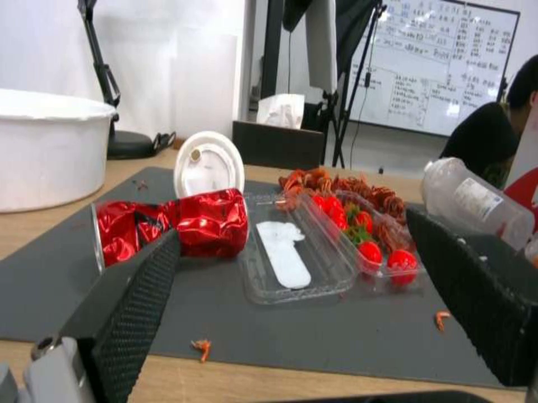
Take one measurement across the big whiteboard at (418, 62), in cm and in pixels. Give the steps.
Actual size ≈ 122.8 cm
Edge pixels: (371, 54), (502, 77)
Apparent size = √((502 − 371)² + (77 − 54)²) = 133 px
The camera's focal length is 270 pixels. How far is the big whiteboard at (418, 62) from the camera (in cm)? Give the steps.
Depth = focal length × actual size ÷ apparent size = 270 × 122.8 ÷ 133 = 249.3 cm
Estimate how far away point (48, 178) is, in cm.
32.2
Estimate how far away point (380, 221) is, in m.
0.372
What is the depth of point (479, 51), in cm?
238.3
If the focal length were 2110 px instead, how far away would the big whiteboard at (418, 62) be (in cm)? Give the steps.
Depth = focal length × actual size ÷ apparent size = 2110 × 122.8 ÷ 133 = 1948.2 cm
